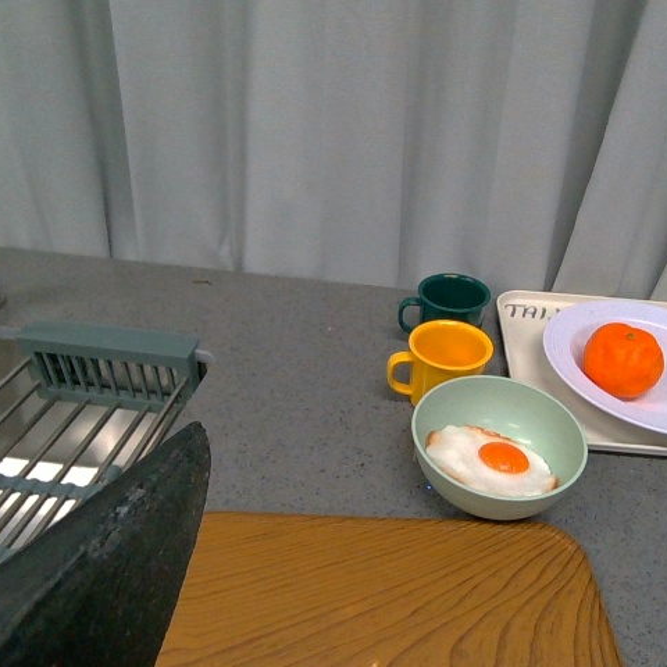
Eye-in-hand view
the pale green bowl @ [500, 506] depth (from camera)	38.5 cm
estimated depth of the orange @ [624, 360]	52.3 cm
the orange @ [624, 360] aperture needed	7.4 cm
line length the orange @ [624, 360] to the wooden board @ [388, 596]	31.7 cm
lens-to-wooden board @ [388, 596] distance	35.3 cm
